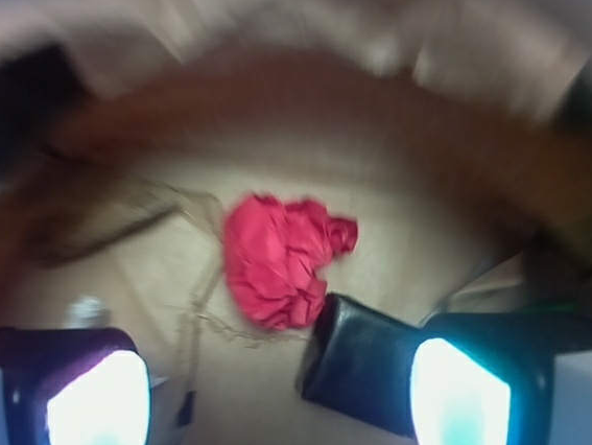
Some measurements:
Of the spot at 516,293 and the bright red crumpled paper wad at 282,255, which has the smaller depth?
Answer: the bright red crumpled paper wad at 282,255
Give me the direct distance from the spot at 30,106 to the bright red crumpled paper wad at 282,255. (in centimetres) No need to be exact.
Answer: 8 centimetres
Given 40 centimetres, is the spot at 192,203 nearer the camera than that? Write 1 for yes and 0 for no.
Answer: 1
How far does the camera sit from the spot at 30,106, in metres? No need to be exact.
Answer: 0.08 metres
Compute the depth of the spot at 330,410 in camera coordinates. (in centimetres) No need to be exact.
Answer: 14 centimetres
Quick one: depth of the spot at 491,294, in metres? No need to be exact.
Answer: 0.16 metres
